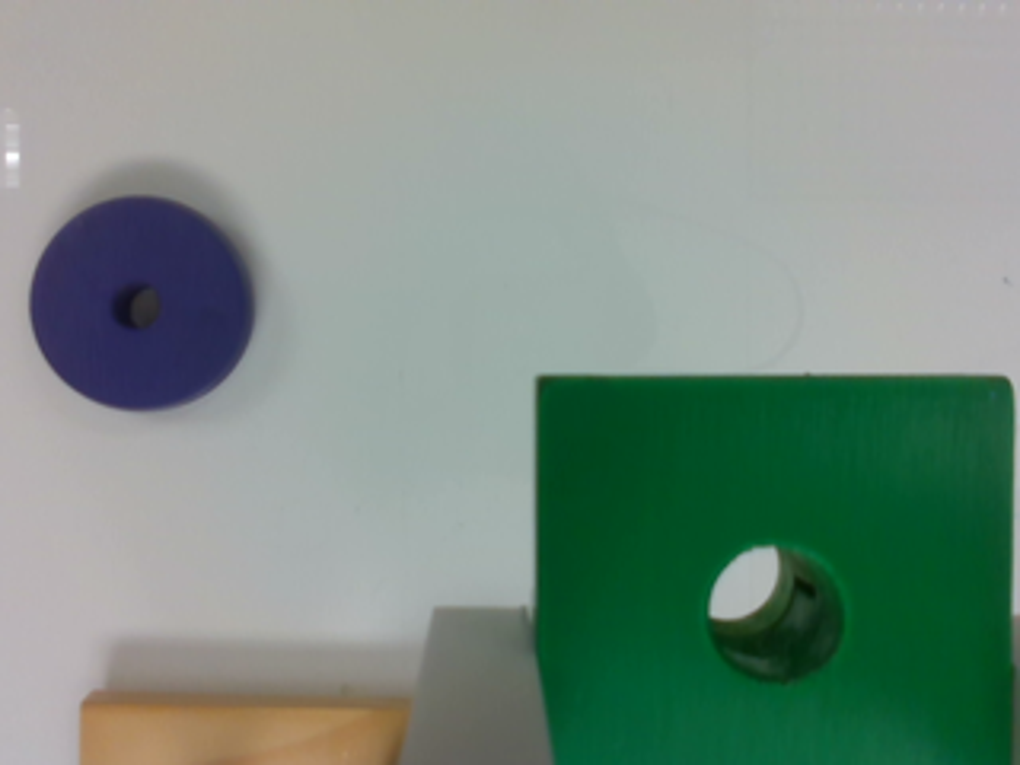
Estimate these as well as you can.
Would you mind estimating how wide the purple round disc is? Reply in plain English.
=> From the image, the width of the purple round disc is estimated at 77 mm.
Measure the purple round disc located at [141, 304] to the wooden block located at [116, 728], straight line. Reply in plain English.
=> The distance from the purple round disc located at [141, 304] to the wooden block located at [116, 728] is 154 mm.
